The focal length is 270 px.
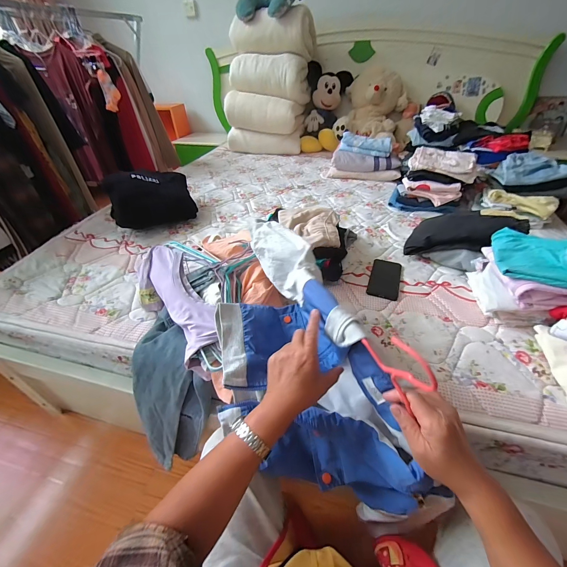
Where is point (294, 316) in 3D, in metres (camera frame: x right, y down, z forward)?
(0.025, 0.072, 0.594)

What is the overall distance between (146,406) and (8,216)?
2.656ft

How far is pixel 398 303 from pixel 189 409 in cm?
54.2

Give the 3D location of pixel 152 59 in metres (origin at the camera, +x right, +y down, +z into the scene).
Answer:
(-0.903, -1.549, 1.876)

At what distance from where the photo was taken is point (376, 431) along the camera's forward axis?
16.33 inches

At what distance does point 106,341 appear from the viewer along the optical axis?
22.41 inches

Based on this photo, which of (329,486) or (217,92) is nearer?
(329,486)

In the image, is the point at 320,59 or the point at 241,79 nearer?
the point at 241,79

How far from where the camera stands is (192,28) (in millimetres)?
1812

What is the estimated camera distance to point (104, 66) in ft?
3.885

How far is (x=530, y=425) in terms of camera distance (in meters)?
0.464

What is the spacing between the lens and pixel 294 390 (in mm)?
381

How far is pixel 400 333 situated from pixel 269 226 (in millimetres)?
379

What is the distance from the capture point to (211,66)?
186.3 cm

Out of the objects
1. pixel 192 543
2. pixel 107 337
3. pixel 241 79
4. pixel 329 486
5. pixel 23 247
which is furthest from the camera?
pixel 241 79

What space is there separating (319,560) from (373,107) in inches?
82.39

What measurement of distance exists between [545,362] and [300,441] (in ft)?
1.740

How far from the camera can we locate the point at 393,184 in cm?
132.3

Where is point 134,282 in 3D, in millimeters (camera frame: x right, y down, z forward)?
(-402, -2, 731)

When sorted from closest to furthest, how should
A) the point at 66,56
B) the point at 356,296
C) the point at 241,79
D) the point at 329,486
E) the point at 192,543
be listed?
1. the point at 192,543
2. the point at 329,486
3. the point at 356,296
4. the point at 66,56
5. the point at 241,79

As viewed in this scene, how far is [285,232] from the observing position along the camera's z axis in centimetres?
56.3

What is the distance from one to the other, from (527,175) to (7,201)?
1.767m
